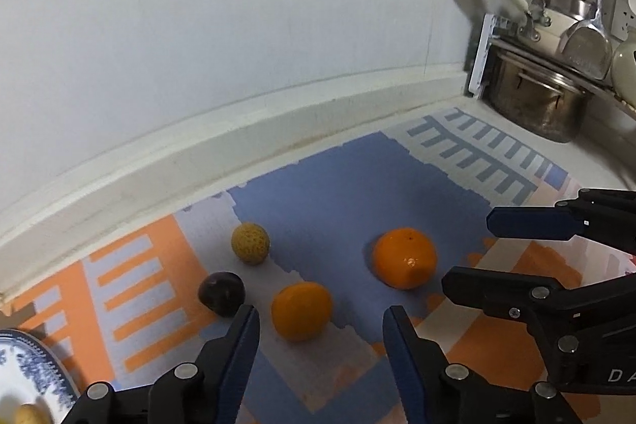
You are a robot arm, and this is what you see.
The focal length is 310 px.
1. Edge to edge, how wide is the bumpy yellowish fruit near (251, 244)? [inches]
Approximately 1.0 inches
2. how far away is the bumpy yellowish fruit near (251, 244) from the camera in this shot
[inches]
Approximately 7.8 inches
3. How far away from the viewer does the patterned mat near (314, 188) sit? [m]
Approximately 0.268 metres
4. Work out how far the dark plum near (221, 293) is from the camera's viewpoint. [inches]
Approximately 6.7 inches
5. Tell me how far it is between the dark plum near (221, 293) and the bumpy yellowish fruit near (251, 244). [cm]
Approximately 4.1 centimetres
